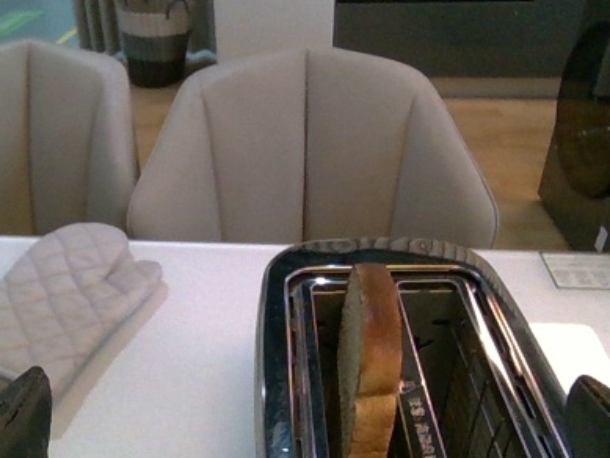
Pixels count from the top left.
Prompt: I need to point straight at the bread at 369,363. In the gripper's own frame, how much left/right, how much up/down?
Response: The gripper should go 43 mm right and 115 mm down.

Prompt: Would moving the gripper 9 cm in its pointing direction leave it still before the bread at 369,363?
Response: yes

